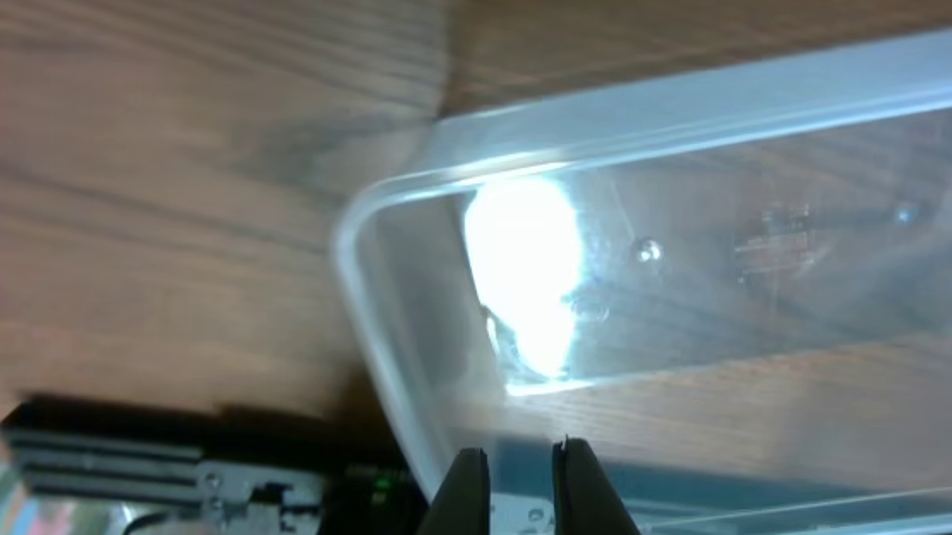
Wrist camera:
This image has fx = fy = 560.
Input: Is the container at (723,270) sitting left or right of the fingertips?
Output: right
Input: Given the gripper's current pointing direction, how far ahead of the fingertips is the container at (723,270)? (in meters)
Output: 0.177 m
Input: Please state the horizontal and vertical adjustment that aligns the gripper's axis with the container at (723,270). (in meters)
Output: 0.087 m right / 0.049 m down
